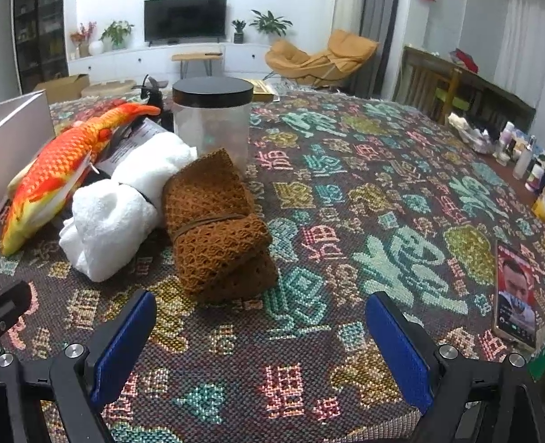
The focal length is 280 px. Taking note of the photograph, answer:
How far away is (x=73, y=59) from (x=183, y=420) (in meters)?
3.304

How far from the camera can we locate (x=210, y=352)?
0.556 feet

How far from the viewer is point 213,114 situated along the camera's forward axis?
0.240 metres

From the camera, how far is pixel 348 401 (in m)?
0.151

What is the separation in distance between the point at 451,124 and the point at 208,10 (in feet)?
8.195

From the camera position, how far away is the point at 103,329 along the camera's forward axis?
0.242ft

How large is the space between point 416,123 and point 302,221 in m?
0.532

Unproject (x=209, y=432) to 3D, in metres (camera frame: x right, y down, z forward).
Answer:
(-0.035, 0.126, 0.126)

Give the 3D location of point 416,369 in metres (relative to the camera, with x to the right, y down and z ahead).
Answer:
(0.044, 0.044, 0.066)

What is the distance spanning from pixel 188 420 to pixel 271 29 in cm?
299.0

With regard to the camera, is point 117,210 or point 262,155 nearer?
point 117,210

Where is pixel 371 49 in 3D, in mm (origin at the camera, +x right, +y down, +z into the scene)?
(790, -1326, 1744)

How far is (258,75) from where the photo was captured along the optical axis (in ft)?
8.196

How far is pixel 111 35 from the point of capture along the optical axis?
1996 millimetres

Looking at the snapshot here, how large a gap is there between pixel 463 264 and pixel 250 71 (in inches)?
107.32

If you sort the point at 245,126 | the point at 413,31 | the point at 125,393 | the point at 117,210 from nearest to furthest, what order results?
the point at 125,393 → the point at 117,210 → the point at 245,126 → the point at 413,31

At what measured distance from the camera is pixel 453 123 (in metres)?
0.798

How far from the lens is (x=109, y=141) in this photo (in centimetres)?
25.0

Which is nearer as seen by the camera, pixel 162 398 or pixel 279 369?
pixel 162 398

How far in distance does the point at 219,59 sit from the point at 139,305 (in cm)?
271.3

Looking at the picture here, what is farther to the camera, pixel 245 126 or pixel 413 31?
pixel 413 31

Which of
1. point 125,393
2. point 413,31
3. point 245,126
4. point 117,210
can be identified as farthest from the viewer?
point 413,31

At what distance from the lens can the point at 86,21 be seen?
1809mm
